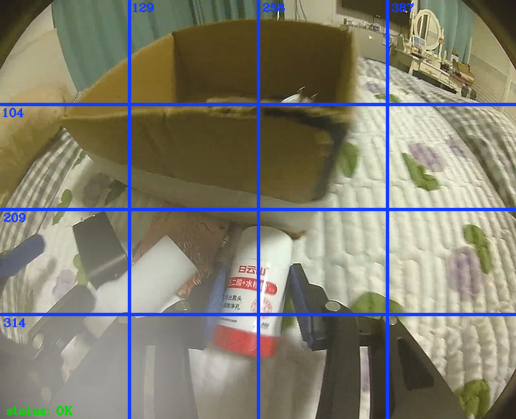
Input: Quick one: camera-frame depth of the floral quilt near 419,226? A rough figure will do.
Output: 12 cm, roughly.
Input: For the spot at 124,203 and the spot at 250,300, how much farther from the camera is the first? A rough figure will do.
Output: 8 cm.
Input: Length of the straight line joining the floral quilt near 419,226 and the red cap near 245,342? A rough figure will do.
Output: Estimated: 15 cm.
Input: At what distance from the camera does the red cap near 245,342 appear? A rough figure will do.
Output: The red cap near 245,342 sits about 8 cm away.
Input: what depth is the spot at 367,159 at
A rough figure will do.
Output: Close to 16 cm.
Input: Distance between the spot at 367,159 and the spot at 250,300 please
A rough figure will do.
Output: It comes to 16 cm.
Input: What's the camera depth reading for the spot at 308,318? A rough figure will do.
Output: 7 cm from the camera.
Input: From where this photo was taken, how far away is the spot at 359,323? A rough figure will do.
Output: That's 7 cm.
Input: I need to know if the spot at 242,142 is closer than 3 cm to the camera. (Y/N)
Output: N
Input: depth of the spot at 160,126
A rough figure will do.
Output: I'd estimate 7 cm.
